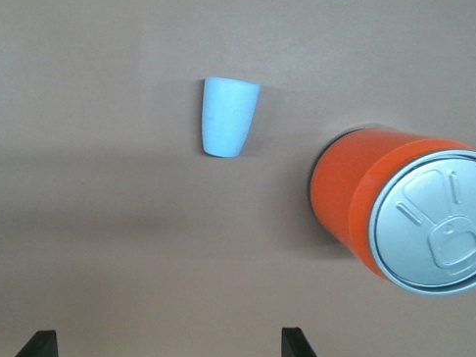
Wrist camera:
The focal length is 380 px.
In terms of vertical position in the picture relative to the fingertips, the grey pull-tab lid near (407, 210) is further up.
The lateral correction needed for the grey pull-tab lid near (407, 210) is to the right.
